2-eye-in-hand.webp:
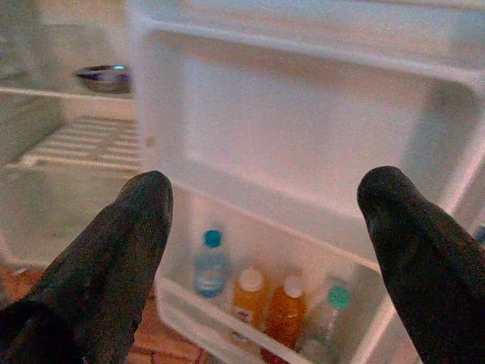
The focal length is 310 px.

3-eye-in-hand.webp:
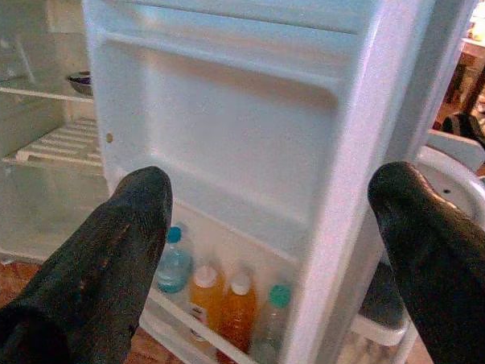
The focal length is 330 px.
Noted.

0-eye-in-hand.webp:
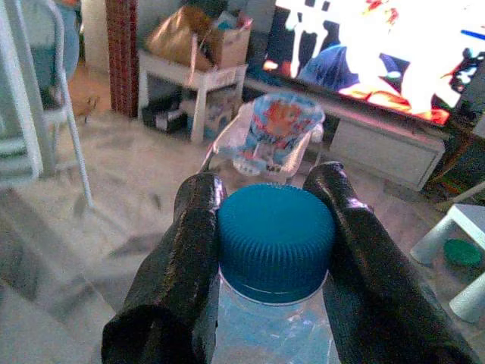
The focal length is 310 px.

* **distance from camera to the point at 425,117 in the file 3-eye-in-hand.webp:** 27 centimeters
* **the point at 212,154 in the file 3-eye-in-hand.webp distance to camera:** 44 centimeters
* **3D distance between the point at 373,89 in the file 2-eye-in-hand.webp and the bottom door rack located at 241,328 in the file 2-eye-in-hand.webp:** 39 centimeters
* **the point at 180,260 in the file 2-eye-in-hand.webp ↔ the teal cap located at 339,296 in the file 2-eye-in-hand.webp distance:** 27 centimeters
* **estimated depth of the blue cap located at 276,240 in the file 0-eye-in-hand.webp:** 7 centimeters
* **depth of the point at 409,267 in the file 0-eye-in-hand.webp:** 6 centimeters
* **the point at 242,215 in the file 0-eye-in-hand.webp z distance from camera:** 8 centimeters
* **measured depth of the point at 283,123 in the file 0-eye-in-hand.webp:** 152 centimeters
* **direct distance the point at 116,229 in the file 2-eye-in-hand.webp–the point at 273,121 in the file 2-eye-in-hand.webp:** 30 centimeters
